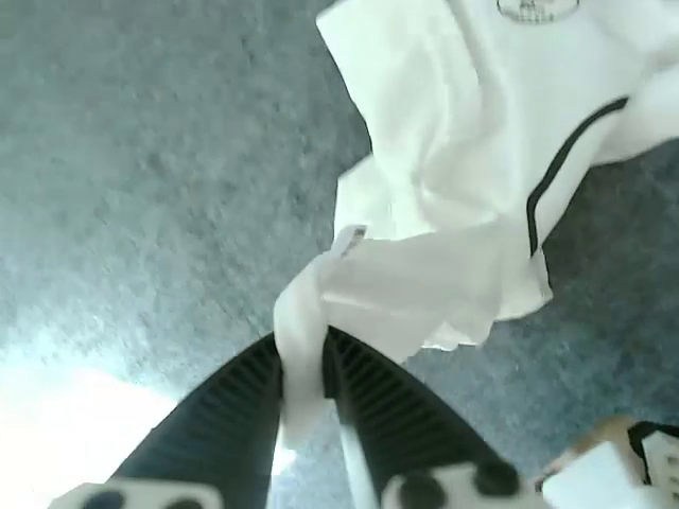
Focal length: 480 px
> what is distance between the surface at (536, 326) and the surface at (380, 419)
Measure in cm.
17.2 cm
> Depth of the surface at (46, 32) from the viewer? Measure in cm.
34.0 cm
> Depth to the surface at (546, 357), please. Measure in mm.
241 mm
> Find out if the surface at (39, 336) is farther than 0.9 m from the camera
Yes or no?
no
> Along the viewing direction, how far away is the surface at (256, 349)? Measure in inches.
4.8 in
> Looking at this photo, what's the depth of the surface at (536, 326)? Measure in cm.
24.2 cm
